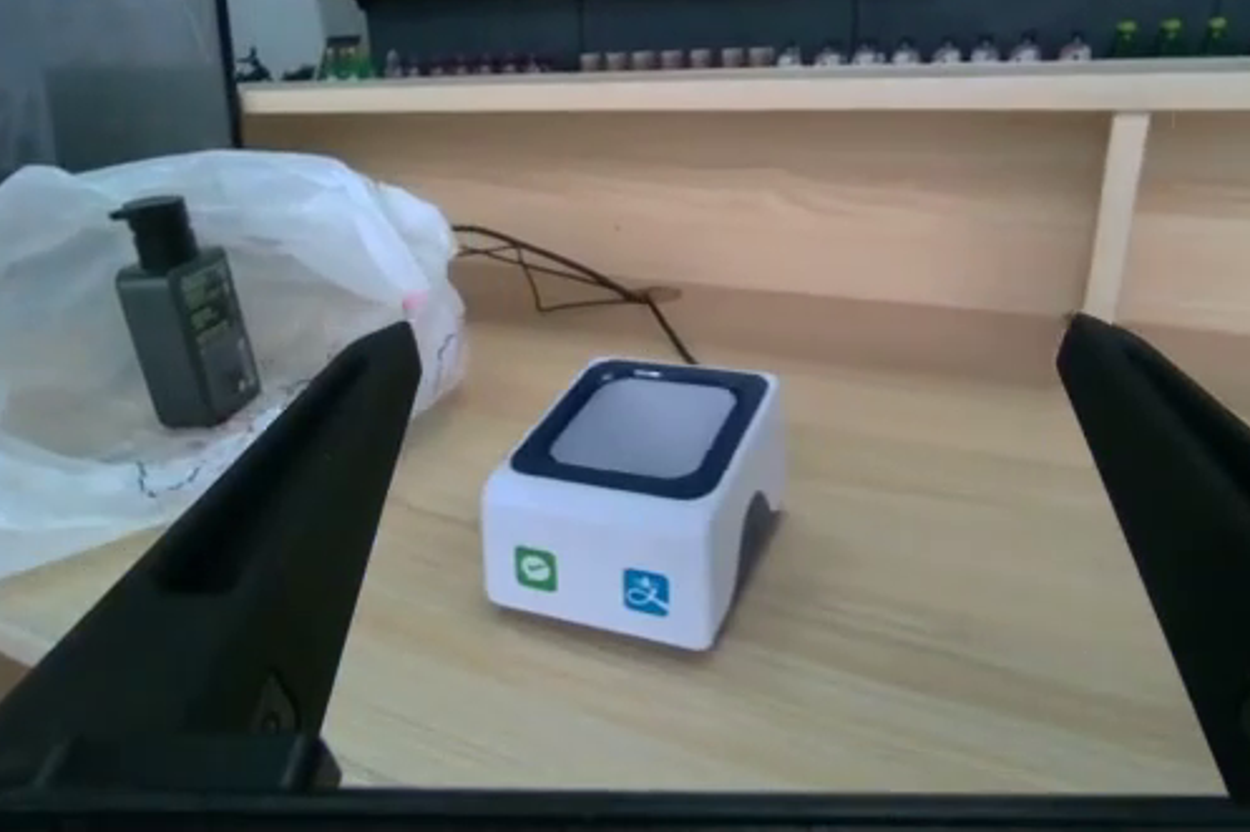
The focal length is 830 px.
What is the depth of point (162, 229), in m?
0.48
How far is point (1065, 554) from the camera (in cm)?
34.8
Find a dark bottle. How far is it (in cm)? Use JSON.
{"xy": [177, 290], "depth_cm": 48.0}
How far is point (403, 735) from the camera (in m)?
0.28
